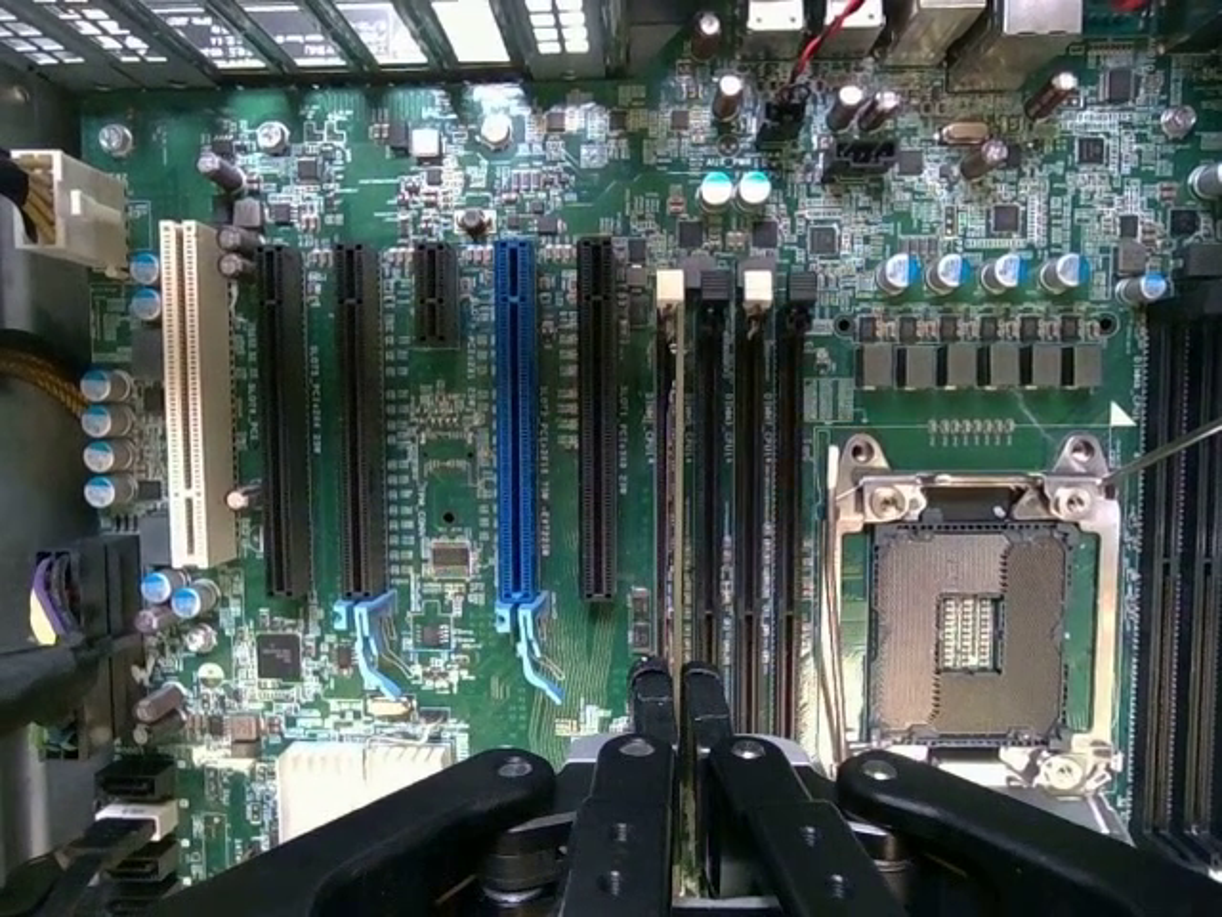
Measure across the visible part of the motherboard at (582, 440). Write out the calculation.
Actual size ≈ 27.2 cm
Edge pixels: (90, 467), (1151, 410)
Size in the image = √((1151 − 90)² + (467 − 410)²) = 1063 px
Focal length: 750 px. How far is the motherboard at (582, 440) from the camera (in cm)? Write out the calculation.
Depth = focal length × actual size / size in the image = 750 × 27.2 / 1063 = 19.2 cm
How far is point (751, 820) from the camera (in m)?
0.091
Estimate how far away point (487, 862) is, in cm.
9.6
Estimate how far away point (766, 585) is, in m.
0.194
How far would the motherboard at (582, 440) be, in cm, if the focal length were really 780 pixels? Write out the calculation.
Depth = focal length × actual size / size in the image = 780 × 27.2 / 1063 = 20.0 cm
